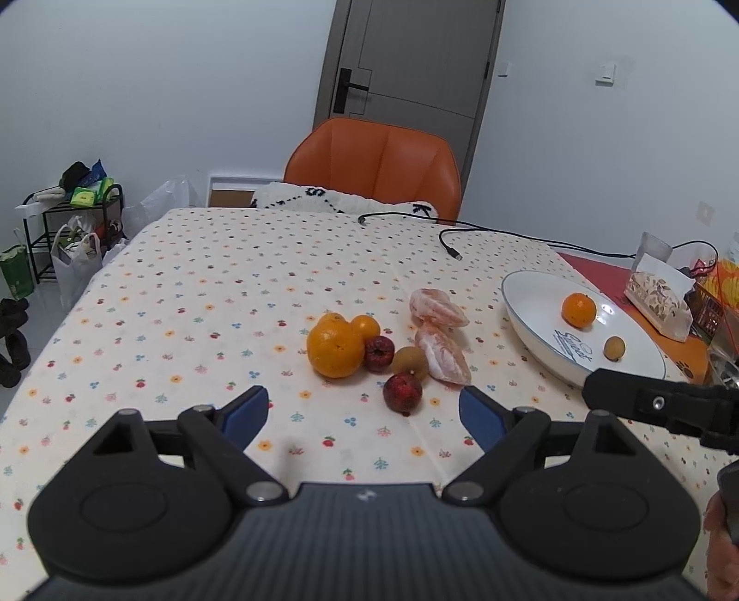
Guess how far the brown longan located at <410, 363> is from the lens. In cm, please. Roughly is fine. 23 cm
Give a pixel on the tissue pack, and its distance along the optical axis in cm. <658, 298>, 42 cm
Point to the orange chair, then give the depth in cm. <374, 167>, 92 cm
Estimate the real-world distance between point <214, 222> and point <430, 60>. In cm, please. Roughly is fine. 160 cm
